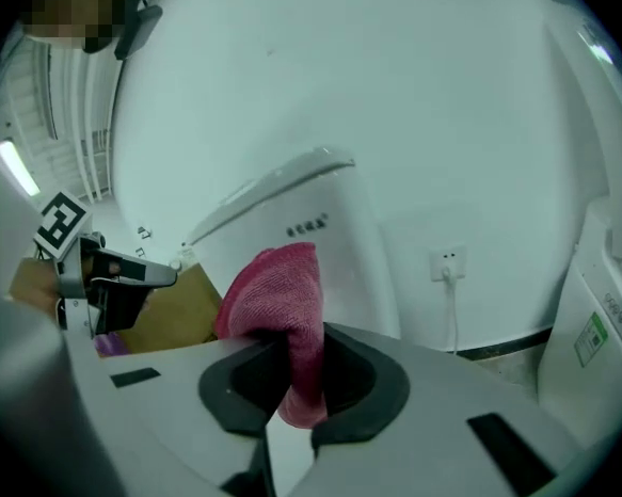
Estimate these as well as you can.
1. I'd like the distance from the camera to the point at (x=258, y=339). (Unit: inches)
It's 3.0 in away.
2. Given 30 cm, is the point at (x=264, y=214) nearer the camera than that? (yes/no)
Yes.
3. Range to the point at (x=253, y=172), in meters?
The point at (x=253, y=172) sits about 0.408 m away.
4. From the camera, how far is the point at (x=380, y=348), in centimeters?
Roughly 6.5 cm from the viewpoint.
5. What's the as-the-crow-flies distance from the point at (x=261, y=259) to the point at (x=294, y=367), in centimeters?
Straight line: 6.9 cm.
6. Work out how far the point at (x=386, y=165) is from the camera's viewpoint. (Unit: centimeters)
Its depth is about 28.0 cm.
